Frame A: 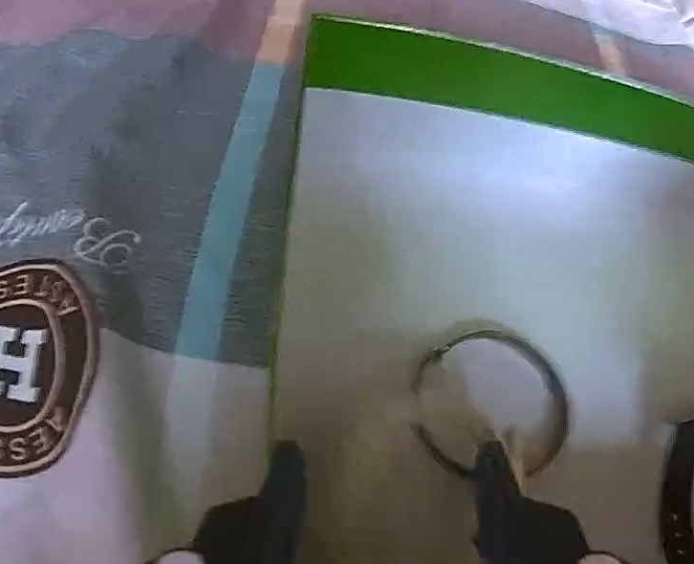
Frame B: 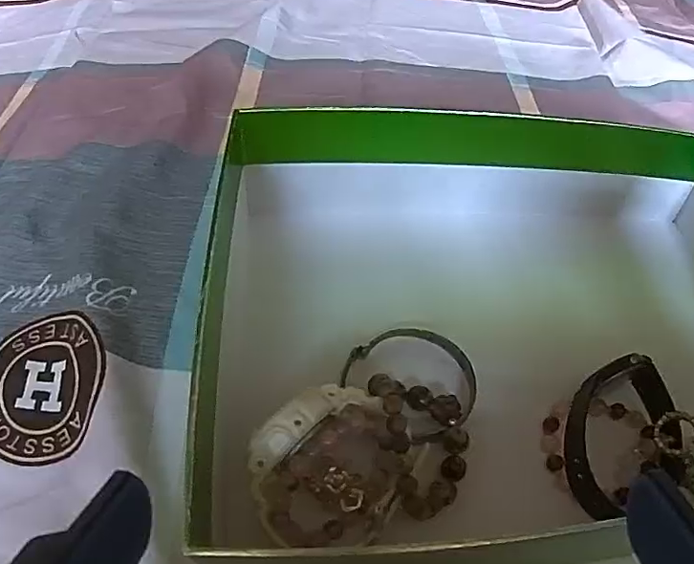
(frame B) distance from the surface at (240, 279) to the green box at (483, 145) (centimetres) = 14.1
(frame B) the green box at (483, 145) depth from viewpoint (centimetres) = 29.0
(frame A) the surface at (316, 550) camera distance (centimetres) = 17.4
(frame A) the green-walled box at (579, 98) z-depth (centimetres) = 21.4
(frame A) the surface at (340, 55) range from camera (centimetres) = 20.3
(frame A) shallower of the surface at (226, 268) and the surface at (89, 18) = surface at (226, 268)
